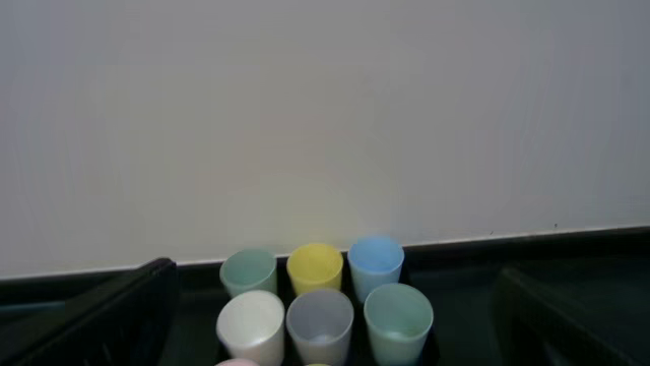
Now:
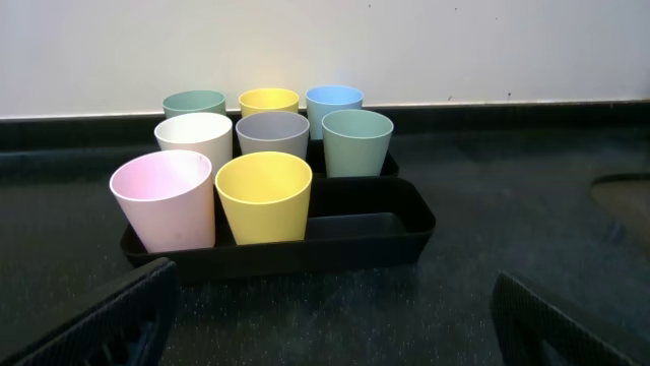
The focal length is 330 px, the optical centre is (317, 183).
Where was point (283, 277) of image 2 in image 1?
out of view
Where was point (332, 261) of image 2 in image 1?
out of view
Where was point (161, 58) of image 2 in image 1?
[216, 225]
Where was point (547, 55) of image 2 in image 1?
[595, 190]
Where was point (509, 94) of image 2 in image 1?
[555, 225]
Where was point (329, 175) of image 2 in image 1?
[374, 351]
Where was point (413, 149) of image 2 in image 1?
[456, 290]
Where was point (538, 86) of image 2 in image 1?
[588, 217]
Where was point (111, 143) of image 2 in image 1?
hidden
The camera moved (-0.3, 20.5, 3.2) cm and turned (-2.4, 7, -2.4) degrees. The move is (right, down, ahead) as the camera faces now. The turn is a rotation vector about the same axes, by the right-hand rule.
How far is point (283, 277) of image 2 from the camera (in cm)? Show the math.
In image 1: out of view, so can't triangulate
Estimated depth ≈ 29.2 cm
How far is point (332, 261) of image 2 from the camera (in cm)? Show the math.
In image 1: out of view, so can't triangulate
Estimated depth ≈ 29.0 cm
